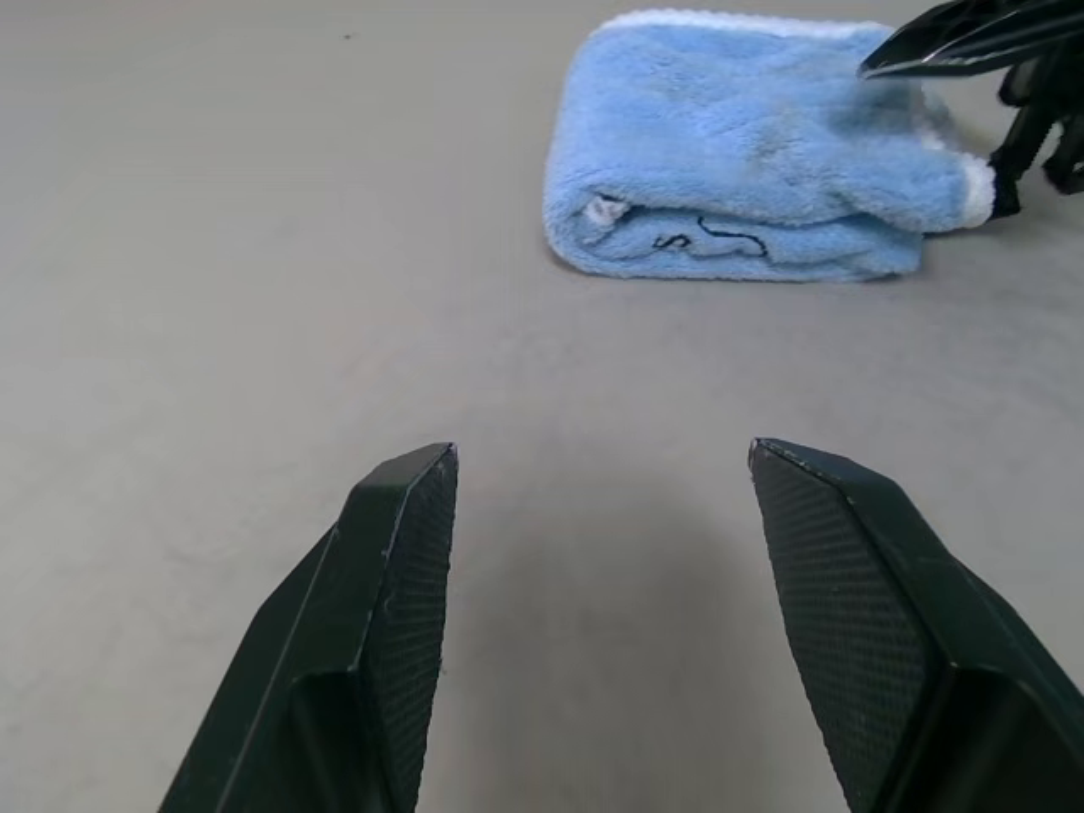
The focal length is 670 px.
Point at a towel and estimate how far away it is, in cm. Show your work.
Position in the image: (724, 148)
Opposite edges: (552, 141), (960, 151)
Size in the image = sqrt((960 - 552)^2 + (151 - 141)^2) = 408 px
Real size ≈ 13.3 cm
Distance = focal length * real size / size in the image = 670 * 13.3 / 408 = 21.8 cm
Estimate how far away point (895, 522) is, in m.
0.070
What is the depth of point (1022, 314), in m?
0.222
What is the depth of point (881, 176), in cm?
20.2
